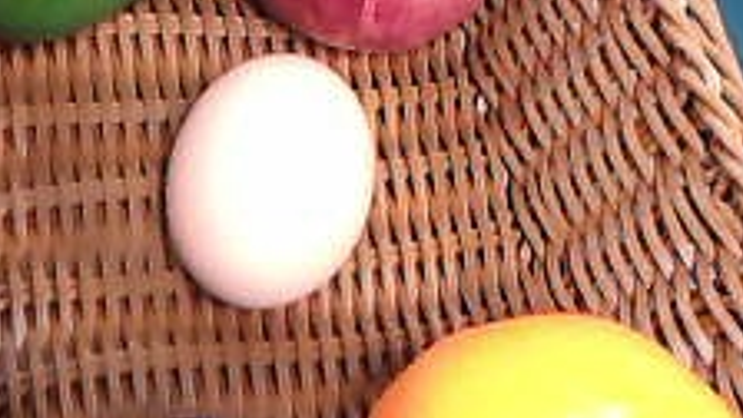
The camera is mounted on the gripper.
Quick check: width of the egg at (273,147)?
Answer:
approximately 0.043 meters
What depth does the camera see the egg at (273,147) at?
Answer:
approximately 0.308 meters
